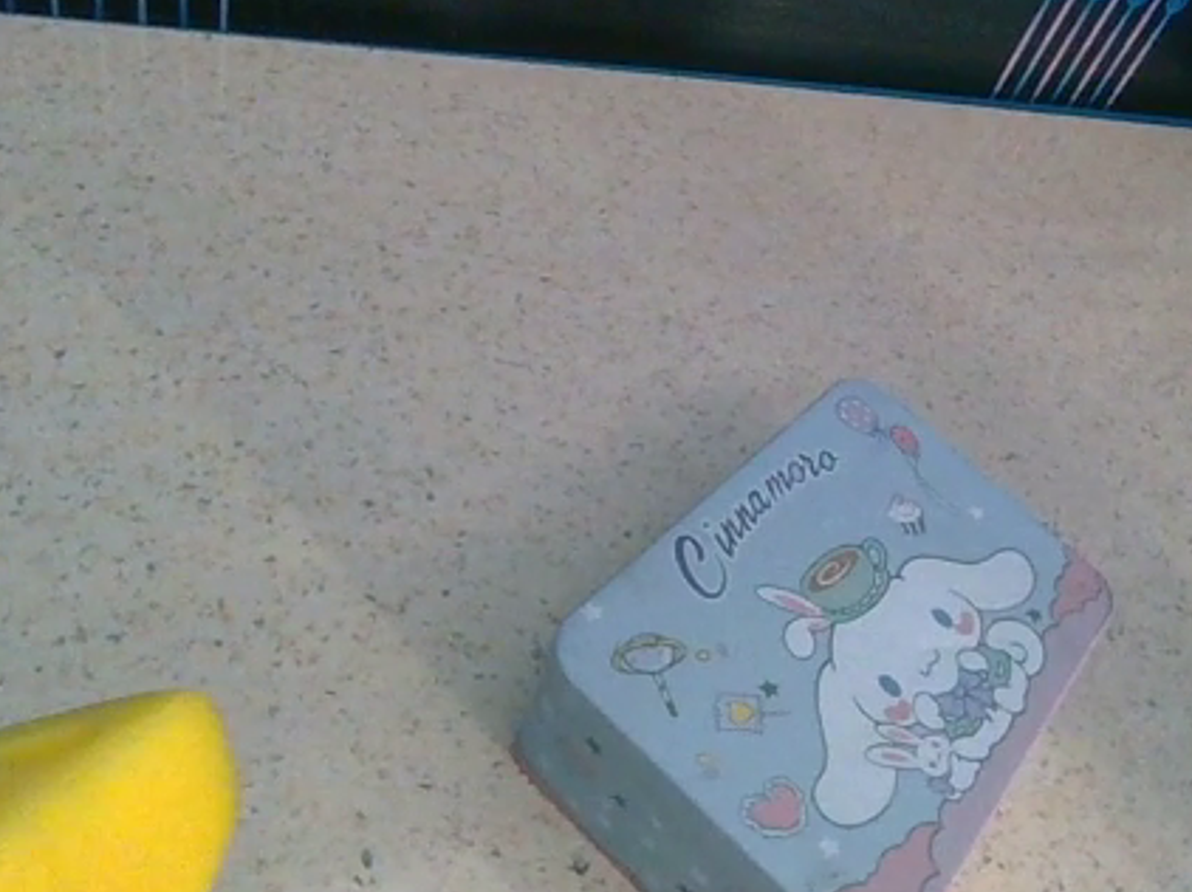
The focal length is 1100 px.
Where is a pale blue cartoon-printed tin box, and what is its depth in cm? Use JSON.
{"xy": [789, 718], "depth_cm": 31.9}
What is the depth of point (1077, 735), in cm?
44.1
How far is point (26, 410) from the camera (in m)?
0.380
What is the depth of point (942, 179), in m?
0.679
